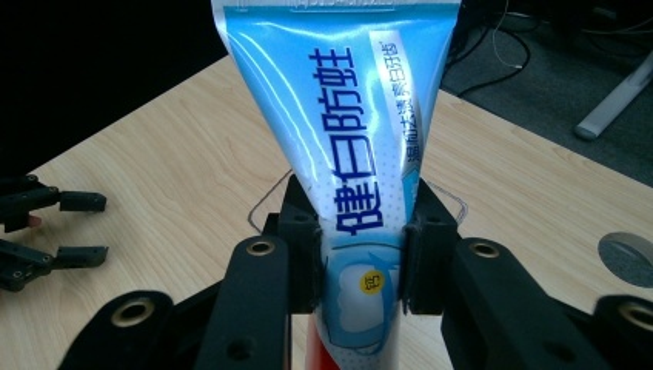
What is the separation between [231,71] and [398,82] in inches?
18.19

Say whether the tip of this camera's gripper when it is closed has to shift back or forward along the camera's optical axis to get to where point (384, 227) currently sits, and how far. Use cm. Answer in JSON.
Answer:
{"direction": "back", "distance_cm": 2.9}

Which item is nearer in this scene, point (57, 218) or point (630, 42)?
point (57, 218)

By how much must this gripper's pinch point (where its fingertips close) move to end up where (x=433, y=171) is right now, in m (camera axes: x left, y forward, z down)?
(-0.104, 0.240, -0.020)

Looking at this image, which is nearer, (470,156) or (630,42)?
(470,156)

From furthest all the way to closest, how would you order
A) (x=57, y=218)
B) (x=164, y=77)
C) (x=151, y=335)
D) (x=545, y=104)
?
(x=545, y=104)
(x=164, y=77)
(x=57, y=218)
(x=151, y=335)

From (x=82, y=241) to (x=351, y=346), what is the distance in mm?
372

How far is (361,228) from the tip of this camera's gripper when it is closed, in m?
0.03

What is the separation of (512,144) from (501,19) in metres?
1.52

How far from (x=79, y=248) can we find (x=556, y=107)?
1.48 meters

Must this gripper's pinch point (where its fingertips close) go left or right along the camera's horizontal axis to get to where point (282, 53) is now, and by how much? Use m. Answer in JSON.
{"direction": "left", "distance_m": 0.020}

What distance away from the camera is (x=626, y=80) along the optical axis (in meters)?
1.23

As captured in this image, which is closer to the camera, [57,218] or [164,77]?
[57,218]

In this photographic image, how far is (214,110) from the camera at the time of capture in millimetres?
449

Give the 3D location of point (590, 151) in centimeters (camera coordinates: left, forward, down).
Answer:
(-88.4, 110.9, -11.0)

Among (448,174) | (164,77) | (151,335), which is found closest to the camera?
(151,335)

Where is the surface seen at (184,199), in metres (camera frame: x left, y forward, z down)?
(0.156, 0.367, 0.016)

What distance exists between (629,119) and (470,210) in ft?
4.22

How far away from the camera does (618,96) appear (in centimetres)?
118.5

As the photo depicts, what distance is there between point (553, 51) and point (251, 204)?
1.62 m

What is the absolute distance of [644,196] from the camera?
31.0cm

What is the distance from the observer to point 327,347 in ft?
0.30

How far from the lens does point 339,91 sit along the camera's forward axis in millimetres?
84

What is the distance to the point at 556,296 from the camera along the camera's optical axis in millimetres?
268

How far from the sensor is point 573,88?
128.6cm

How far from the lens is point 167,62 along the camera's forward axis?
0.66m

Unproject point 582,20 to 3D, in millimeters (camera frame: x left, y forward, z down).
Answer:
(-899, 1162, -573)
